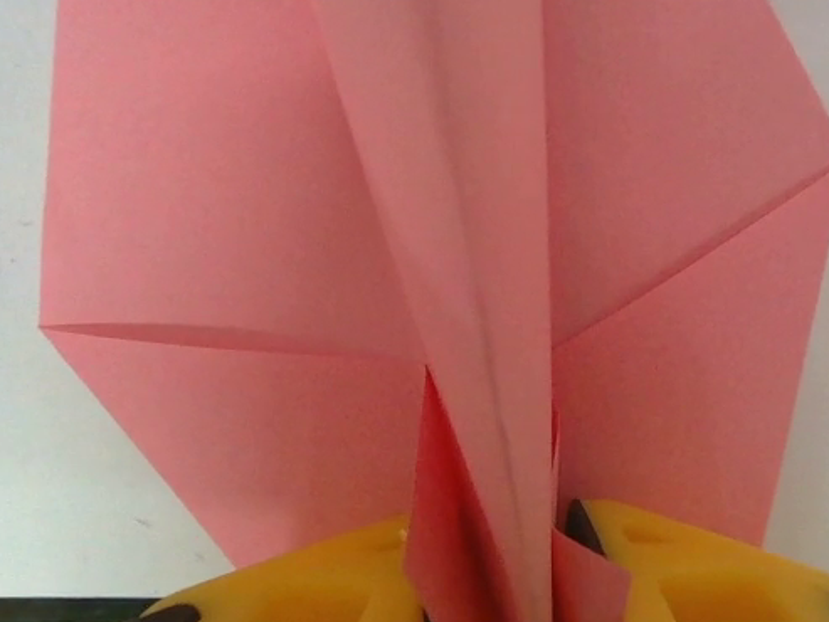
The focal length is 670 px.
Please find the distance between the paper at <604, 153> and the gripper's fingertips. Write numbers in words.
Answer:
Two inches
